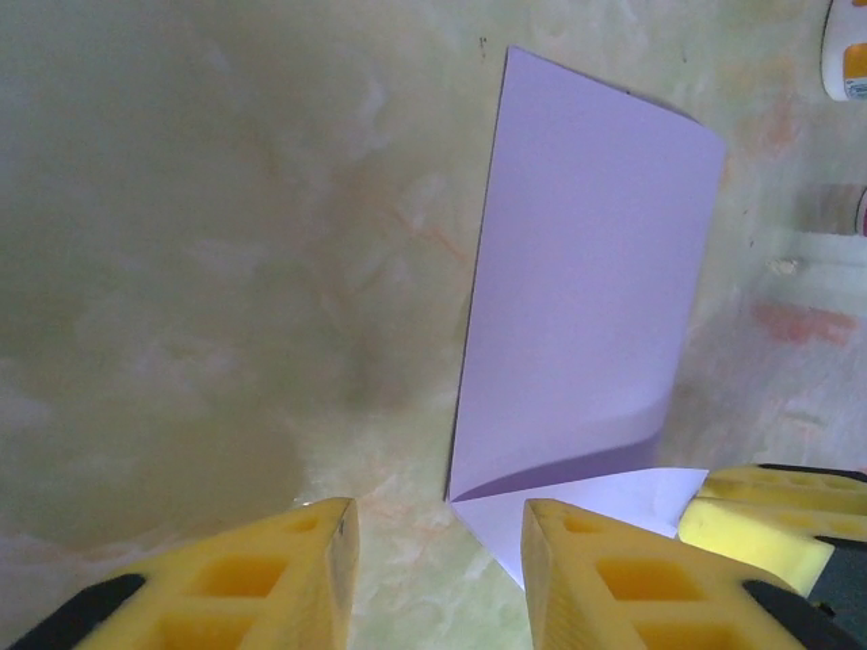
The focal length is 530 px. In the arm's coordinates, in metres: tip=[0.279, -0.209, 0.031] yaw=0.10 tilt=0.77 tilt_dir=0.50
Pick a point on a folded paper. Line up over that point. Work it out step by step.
Folded paper: pixel (583, 298)
Going straight down, the gripper lands at: (379, 454)
Gap right in the image: about 0.066 m
Gap up in the image: about 0.025 m
Image right, in the arm's axes = (cos(yaw), sin(yaw)) = (cos(0.10), sin(0.10)) = (0.995, 0.100)
Image up, in the arm's axes = (-sin(yaw), cos(yaw)) = (-0.100, 0.995)
Move = gap right * image right + gap up * image up = 0.066 * (0.995, 0.100) + 0.025 * (-0.100, 0.995) = (0.063, 0.031) m
Goal = tip + move = (0.279, -0.209) + (0.063, 0.031) = (0.342, -0.178) m
Distance to move = sqrt(0.063^2 + 0.031^2) = 0.070 m
Lined up already (within 0.02 m)? 0.070 >= 0.02, so no
